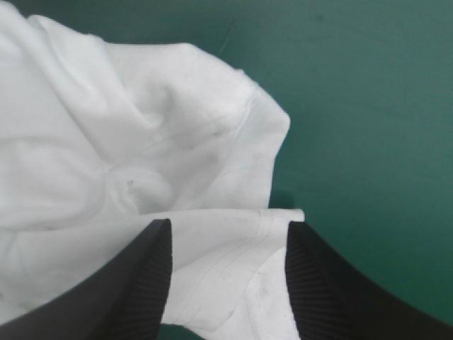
### how far forward must the claw go to be level with the T-shirt at column 142, row 142
~1.3 inches

### how much sideways and how much vertical for the gripper to target the T-shirt at column 142, row 142
left by 1.4 inches; up by 1.1 inches

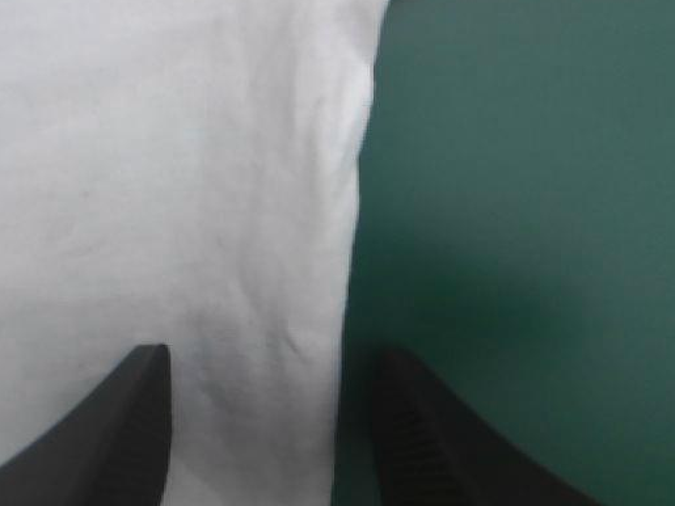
### how much sideways and how much vertical for the gripper to target the bare teal-green cover at column 530, row 202
right by 1.7 inches; up by 1.5 inches

